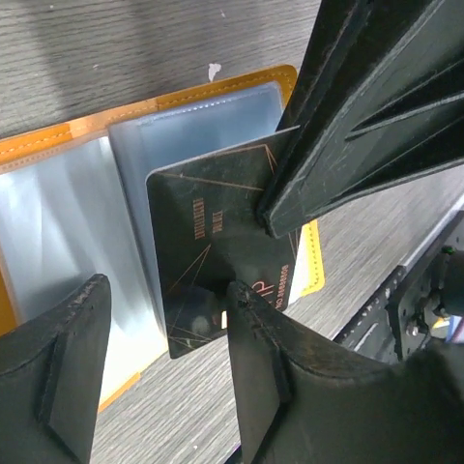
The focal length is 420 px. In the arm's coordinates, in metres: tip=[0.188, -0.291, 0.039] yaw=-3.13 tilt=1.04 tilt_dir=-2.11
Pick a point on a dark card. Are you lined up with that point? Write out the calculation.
Dark card: pixel (217, 250)
Spot straight below the gripper: (165, 284)
Gap right in the image ≈ 0.000 m
Gap up in the image ≈ 0.013 m
Image right, in the arm's axes = (cos(yaw), sin(yaw)) = (cos(-3.13), sin(-3.13)) = (-1.000, -0.012)
Image up, in the arm's axes = (-sin(yaw), cos(yaw)) = (0.012, -1.000)
Move = gap right · image right + gap up · image up = 0.000 · (-1.000, -0.012) + 0.013 · (0.012, -1.000) = (0.000, -0.013) m
New position = tip + move = (0.188, -0.291) + (0.000, -0.013) = (0.188, -0.304) m
Length of the move = √(0.000² + (-0.013)²) = 0.013 m
Lined up (within 0.02 m)? 0.013 < 0.02, so yes
